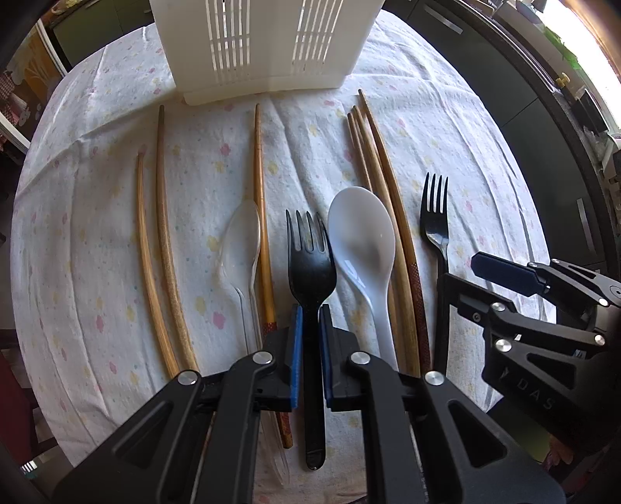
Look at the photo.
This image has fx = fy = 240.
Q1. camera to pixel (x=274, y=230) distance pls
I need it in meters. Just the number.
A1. 0.14

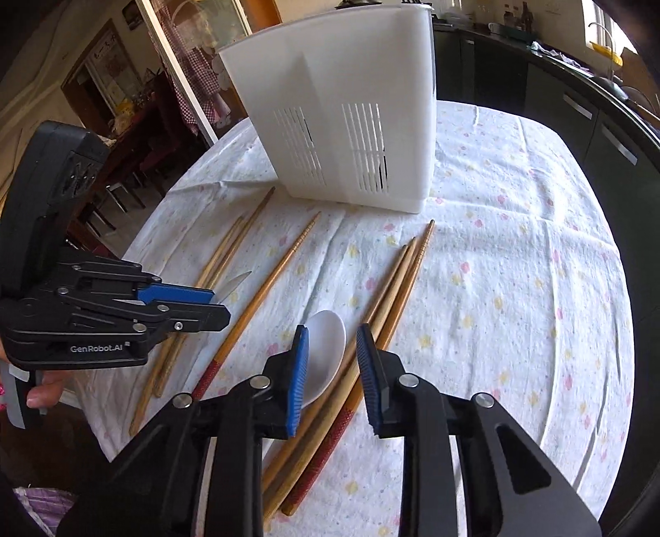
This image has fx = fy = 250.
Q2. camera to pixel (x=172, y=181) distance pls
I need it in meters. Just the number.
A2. 2.01

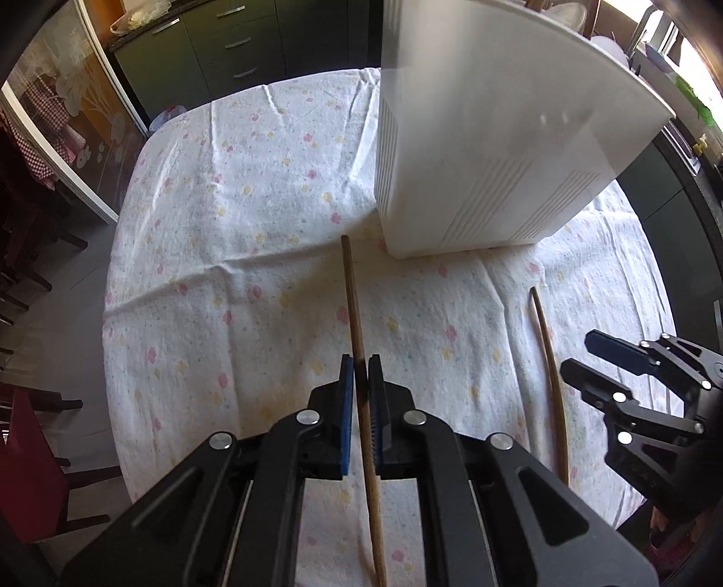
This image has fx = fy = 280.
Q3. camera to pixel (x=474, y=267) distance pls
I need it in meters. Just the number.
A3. 0.18

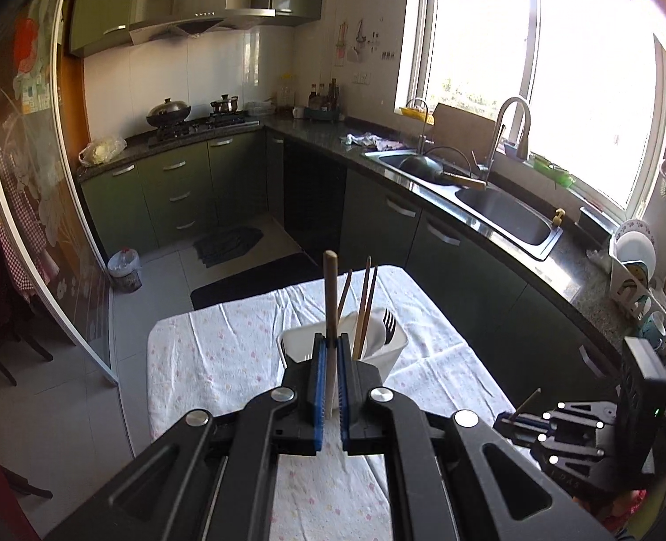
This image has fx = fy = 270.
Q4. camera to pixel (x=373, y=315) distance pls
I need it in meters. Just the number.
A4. 0.33

